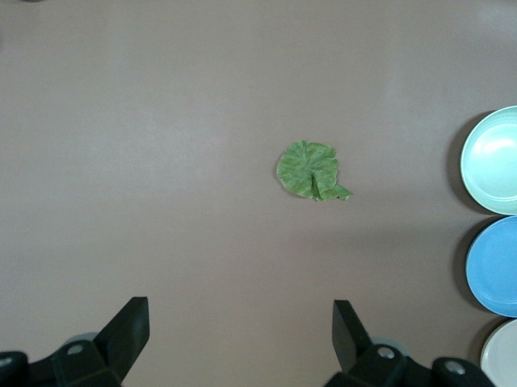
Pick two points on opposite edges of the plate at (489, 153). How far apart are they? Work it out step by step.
Physical size ≈ 17.3 cm
Opposite edges: (488, 115), (488, 209)
Size in pixels = 209 - 115 = 94 px
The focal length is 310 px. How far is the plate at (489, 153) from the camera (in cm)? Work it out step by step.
Depth = focal length * physical size / size in pixels = 310 * 17.3 / 94 = 57.1 cm
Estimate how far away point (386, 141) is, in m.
0.596
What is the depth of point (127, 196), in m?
0.616
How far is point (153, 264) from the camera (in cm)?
62.5
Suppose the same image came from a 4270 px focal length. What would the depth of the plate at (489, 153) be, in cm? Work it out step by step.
Depth = focal length * physical size / size in pixels = 4270 * 17.3 / 94 = 785.9 cm
